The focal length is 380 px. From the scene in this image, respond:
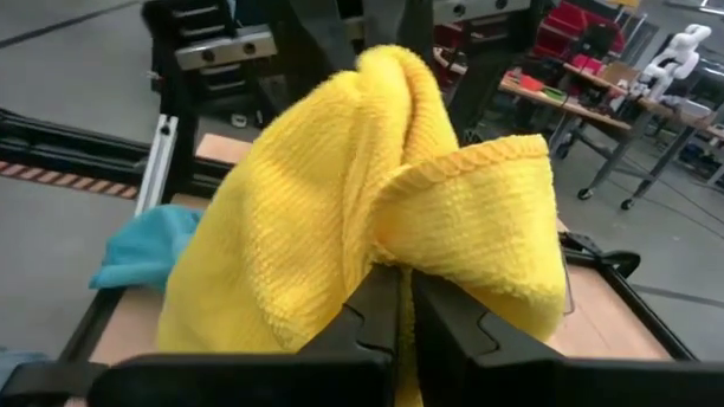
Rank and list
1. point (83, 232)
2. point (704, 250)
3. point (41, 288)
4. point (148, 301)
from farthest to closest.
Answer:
point (704, 250), point (83, 232), point (41, 288), point (148, 301)

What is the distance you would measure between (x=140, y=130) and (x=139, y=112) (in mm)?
204

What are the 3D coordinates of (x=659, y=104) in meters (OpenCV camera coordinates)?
(2.349, -0.779, 2.945)

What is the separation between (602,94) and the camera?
324.6cm

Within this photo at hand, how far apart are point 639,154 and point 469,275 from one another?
437.6cm

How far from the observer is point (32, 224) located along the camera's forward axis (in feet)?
4.577

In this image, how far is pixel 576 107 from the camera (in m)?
2.968

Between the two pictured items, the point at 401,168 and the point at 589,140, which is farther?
the point at 589,140

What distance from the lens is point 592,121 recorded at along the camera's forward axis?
312.1 centimetres

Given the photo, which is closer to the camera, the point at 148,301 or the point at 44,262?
the point at 148,301

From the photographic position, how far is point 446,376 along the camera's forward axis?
6.8 centimetres

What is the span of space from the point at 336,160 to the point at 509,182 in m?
0.046

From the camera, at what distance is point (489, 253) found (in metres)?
0.088

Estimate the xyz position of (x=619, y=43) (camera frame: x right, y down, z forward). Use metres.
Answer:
(2.634, -1.641, 3.831)

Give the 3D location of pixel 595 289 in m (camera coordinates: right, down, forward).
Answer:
(0.388, 0.143, 0.623)

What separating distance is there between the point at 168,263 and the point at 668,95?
386.5 cm

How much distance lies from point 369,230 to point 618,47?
15.965ft

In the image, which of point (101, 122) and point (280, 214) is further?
point (101, 122)

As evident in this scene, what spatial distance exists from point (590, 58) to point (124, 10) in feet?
14.499

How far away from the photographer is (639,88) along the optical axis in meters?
2.988

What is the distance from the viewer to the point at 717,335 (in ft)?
7.130

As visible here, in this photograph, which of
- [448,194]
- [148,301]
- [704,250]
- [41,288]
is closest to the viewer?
[448,194]

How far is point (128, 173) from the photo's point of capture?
18.51 inches
